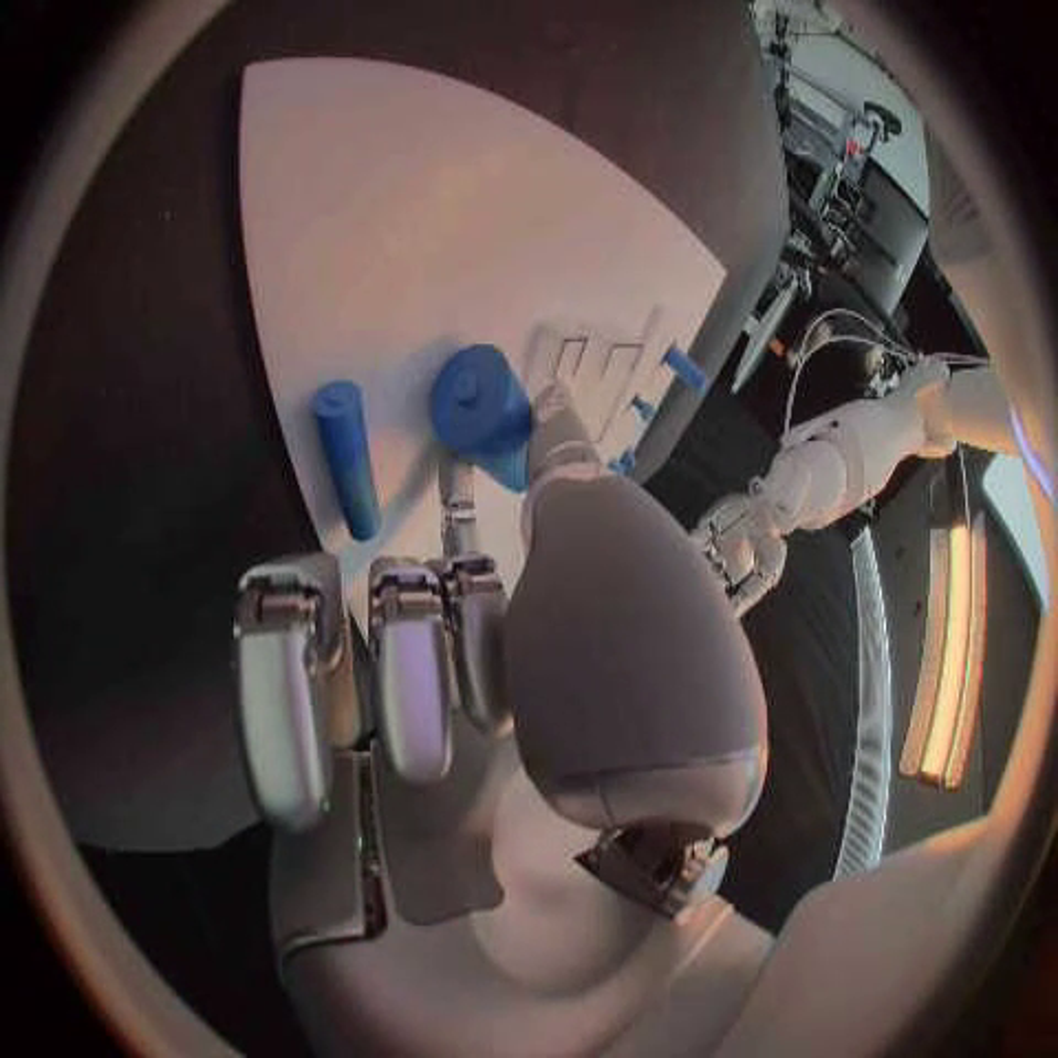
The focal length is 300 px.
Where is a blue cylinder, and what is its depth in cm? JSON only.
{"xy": [336, 406], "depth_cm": 7.2}
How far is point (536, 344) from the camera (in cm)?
13.1
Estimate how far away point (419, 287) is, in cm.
7.7
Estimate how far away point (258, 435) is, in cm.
6.7
